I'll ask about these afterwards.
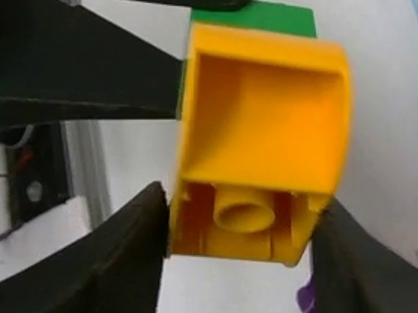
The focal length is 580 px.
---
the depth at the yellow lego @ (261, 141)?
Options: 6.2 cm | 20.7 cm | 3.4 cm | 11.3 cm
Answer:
11.3 cm
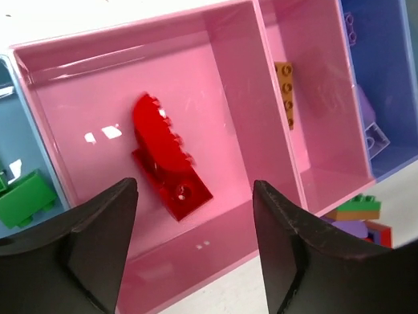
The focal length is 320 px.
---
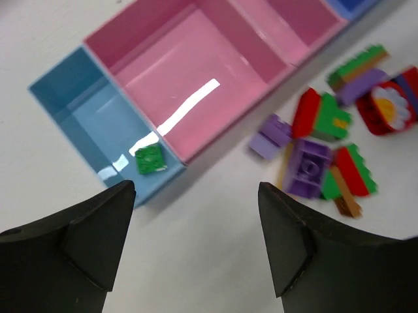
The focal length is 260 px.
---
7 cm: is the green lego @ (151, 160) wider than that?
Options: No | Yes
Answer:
No
